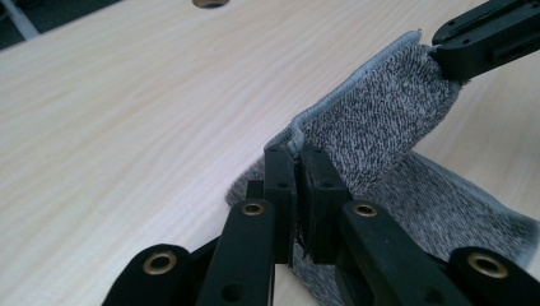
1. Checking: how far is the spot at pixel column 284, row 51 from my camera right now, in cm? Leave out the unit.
29.8
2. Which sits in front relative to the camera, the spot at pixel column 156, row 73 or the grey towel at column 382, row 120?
grey towel at column 382, row 120
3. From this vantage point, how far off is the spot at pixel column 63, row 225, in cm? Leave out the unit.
18.8
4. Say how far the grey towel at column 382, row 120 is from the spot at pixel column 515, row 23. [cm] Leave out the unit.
7.8
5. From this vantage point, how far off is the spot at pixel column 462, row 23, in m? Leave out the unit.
0.127
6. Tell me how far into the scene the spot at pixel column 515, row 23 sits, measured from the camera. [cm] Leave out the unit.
12.1
